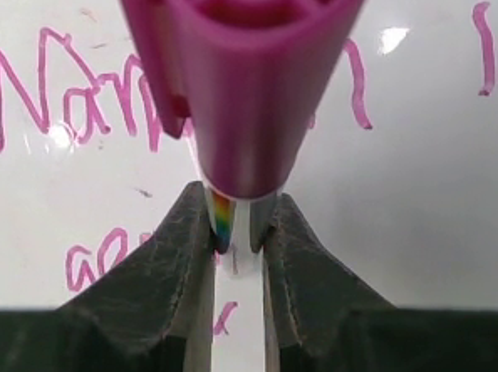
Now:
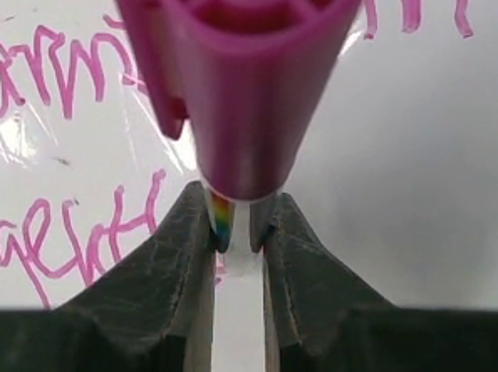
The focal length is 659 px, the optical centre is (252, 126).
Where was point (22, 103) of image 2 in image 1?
[107, 131]
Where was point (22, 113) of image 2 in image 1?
[106, 141]
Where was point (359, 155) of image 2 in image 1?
[464, 215]
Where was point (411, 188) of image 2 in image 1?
out of view
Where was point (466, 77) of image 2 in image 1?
out of view
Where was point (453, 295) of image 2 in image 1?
out of view
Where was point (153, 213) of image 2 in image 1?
hidden
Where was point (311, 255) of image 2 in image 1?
on the gripper
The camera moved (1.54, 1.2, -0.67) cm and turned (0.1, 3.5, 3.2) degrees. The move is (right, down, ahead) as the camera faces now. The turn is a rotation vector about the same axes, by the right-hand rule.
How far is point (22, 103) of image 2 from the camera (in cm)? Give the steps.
In image 1: (107, 131)
Lens distortion: small
Corrected for the turn = (107, 131) rotated by (-0.1, -3.5, -3.2) degrees = (65, 142)
Parallax in x = 65 - 22 = 43 px
Pixels from centre = 65 - 252 = -187 px
Depth = (focal length * move right - pixels from centre * move ahead) / parallax = (659 * 1.54 - (-187) * (-0.67)) / 43 = (1014.86 - 125.29) / 43 = 889.57 / 43 = 20.7 cm
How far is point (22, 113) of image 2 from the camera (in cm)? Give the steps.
In image 1: (106, 141)
Lens distortion: small
Corrected for the turn = (106, 141) rotated by (-0.1, -3.5, -3.2) degrees = (64, 152)
Parallax in x = 64 - 22 = 42 px
Pixels from centre = 64 - 252 = -188 px
Depth = (focal length * move right - pixels from centre * move ahead) / parallax = (659 * 1.54 - (-188) * (-0.67)) / 42 = (1014.86 - 125.96) / 42 = 888.9 / 42 = 21.2 cm
